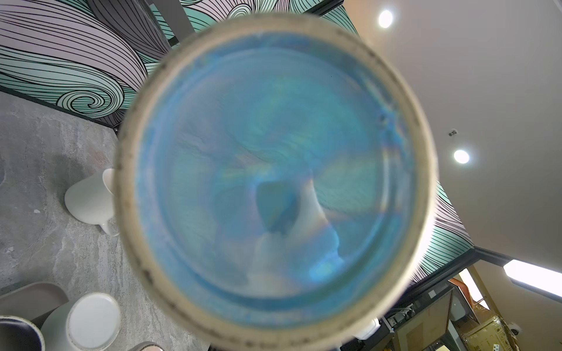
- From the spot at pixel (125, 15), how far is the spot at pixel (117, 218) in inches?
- about 22.8 inches
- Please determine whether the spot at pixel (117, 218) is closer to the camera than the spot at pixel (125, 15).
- yes
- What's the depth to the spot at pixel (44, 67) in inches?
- about 17.3 inches
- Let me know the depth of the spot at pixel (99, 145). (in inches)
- about 22.2 inches
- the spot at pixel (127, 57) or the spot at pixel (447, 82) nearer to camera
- the spot at pixel (127, 57)
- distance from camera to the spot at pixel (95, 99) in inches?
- about 22.8 inches
